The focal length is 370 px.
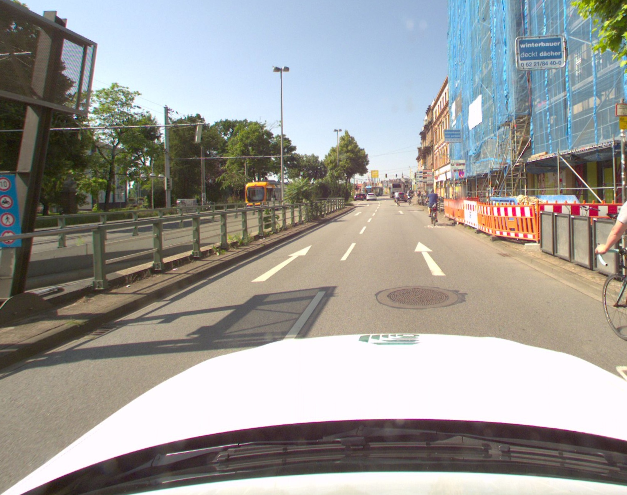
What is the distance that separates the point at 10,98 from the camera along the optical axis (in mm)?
5385

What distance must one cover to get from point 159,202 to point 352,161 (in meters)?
36.9

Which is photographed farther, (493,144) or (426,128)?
(426,128)

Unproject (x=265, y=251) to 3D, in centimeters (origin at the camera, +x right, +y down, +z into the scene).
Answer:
(-131, 9, 1152)

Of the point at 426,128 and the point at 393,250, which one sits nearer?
the point at 393,250

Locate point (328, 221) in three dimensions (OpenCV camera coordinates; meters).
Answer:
(1.06, -1.55, 23.04)

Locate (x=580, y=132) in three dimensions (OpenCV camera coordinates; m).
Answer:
(8.27, -3.42, 9.94)

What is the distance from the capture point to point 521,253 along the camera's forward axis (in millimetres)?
8377

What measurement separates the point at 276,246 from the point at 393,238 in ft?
12.9

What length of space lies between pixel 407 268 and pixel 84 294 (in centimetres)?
543

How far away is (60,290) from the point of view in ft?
20.7

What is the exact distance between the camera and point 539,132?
42.8ft

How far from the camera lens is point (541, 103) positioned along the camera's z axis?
12526 millimetres

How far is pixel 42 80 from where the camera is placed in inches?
220

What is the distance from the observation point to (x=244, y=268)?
9034 millimetres

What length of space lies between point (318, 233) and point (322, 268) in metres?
8.27

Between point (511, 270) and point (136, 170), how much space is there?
212 ft

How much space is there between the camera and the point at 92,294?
6630 millimetres

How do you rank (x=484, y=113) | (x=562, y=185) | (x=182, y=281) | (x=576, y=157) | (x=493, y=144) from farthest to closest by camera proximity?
1. (x=484, y=113)
2. (x=493, y=144)
3. (x=562, y=185)
4. (x=576, y=157)
5. (x=182, y=281)

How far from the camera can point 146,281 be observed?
755cm

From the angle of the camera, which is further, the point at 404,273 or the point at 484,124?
the point at 484,124

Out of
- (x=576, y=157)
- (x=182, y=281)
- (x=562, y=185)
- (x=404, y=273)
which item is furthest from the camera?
(x=562, y=185)

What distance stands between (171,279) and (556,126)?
12.8 metres
